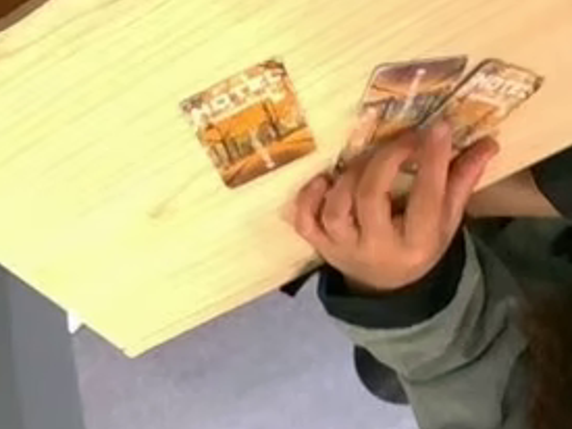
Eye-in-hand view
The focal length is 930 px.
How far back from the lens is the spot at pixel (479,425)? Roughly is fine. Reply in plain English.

I'd estimate 0.73 metres.

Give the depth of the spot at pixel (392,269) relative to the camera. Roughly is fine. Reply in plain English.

Estimated at 0.63 metres.

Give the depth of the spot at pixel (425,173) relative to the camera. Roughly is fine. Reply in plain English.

The spot at pixel (425,173) sits about 0.61 metres away.

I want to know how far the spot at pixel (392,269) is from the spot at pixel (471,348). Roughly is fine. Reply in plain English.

Estimated: 0.13 metres.

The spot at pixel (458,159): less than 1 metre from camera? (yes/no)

yes

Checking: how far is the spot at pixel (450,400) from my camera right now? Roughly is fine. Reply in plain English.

It's about 0.73 metres away.

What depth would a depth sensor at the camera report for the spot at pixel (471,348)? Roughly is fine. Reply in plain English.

Close to 0.72 metres.

